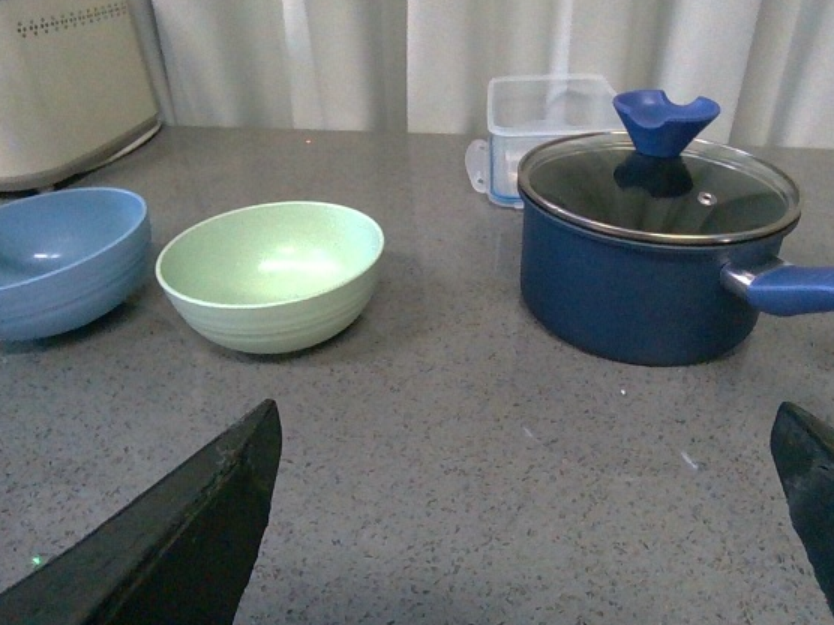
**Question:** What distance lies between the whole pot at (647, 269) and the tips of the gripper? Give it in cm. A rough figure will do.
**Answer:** 23 cm

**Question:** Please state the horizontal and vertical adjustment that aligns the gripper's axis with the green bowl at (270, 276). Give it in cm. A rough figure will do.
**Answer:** left: 14 cm and down: 13 cm

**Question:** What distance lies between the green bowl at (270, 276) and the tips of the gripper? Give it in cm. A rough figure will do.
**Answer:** 35 cm

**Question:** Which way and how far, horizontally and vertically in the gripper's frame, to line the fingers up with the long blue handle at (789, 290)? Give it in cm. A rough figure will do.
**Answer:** right: 14 cm and down: 7 cm

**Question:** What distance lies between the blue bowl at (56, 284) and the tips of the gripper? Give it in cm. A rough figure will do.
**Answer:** 32 cm

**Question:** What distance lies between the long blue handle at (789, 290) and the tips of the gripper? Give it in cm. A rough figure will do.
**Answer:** 23 cm

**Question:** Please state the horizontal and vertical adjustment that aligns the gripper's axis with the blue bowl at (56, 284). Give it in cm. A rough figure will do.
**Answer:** left: 23 cm and down: 9 cm

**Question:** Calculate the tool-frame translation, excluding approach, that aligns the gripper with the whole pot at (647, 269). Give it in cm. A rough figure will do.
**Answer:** right: 9 cm and down: 8 cm

